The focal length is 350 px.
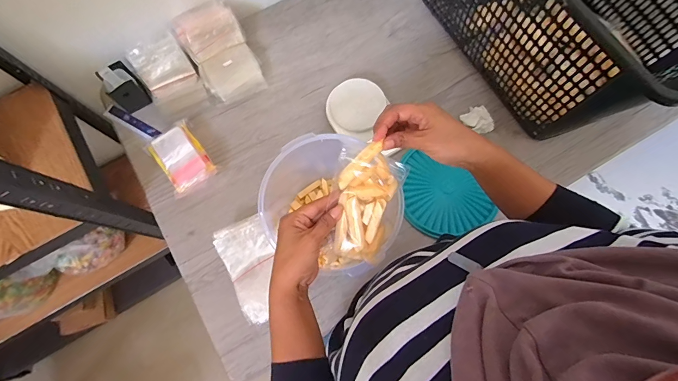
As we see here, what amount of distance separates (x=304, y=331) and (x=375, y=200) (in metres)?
0.180

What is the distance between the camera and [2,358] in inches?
47.74

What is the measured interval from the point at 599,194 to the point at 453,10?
830mm

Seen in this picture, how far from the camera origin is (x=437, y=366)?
240 millimetres

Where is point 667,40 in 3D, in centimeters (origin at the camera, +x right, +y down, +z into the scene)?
(67.2, -30.7, 72.1)

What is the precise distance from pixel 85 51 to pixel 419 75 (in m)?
0.687

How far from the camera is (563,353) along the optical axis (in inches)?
8.43

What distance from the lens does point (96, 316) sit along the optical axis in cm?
121.5

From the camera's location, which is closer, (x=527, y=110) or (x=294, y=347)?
(x=294, y=347)

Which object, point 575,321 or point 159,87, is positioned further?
point 159,87

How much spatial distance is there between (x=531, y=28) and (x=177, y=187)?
0.665m

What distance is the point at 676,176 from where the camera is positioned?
35.29 inches

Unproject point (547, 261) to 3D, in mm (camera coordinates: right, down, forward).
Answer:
(157, 53, 264)

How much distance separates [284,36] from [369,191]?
51.7cm

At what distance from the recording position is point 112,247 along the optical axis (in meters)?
0.881

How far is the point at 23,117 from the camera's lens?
0.628 meters

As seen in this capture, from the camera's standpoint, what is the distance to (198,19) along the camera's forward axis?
2.316 ft

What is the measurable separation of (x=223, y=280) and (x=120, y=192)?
530 mm

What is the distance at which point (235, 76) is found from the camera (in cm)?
72.7

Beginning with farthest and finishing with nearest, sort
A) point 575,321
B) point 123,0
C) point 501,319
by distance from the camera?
1. point 123,0
2. point 501,319
3. point 575,321

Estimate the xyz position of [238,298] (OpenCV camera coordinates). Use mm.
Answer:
(-184, 198, 639)

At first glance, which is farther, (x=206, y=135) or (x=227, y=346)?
(x=206, y=135)

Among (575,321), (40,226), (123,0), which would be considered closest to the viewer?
(575,321)
